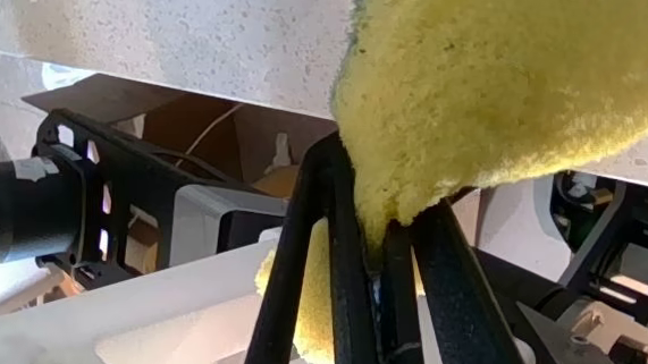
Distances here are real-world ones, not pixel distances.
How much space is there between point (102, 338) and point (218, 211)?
0.682ft

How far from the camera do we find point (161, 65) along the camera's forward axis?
0.477 meters

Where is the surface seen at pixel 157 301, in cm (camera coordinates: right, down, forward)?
(-8.5, 6.1, 37.2)

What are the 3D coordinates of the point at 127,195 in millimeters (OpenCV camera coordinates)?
(-165, 12, 611)

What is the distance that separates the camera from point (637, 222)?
999 mm

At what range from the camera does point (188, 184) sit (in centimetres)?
55.4

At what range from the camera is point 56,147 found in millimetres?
652

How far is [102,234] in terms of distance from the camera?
62.9cm

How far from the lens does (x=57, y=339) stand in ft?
1.064

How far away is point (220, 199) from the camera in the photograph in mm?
540

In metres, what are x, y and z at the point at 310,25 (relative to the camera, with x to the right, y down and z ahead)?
(-0.007, -0.077, 0.364)

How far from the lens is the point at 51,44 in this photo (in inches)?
22.64

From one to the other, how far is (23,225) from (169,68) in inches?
8.74

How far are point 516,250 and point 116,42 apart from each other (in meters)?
0.867

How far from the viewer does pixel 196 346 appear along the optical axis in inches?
14.46
